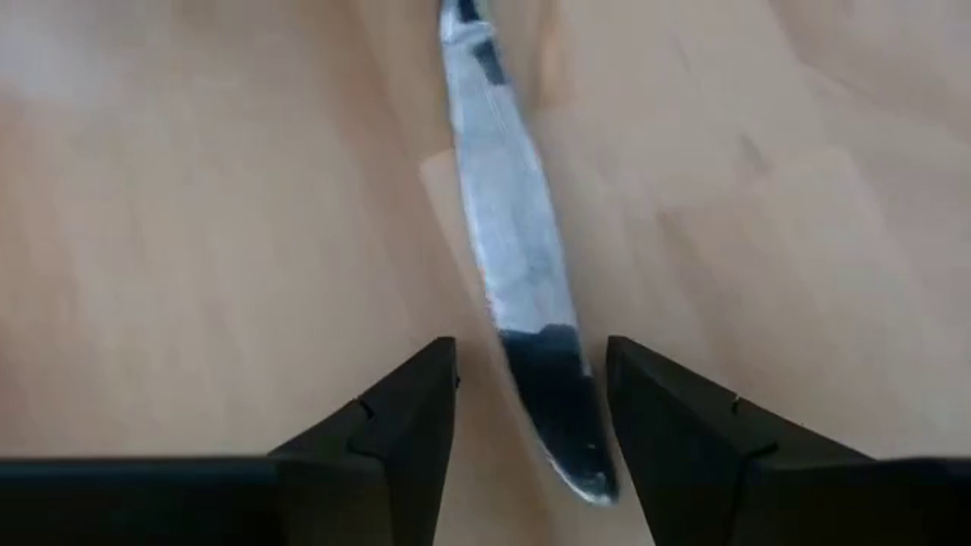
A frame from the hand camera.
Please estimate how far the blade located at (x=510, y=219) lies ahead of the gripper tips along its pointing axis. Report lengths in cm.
Around 0.7cm to go.
